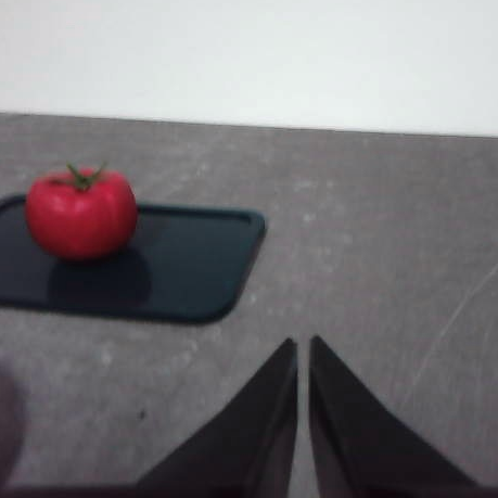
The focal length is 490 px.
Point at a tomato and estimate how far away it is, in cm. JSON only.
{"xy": [81, 212], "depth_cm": 36.6}
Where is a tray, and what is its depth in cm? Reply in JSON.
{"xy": [195, 260], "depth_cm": 40.5}
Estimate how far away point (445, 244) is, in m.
0.44
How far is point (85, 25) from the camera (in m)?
0.69
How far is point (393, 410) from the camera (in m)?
0.28
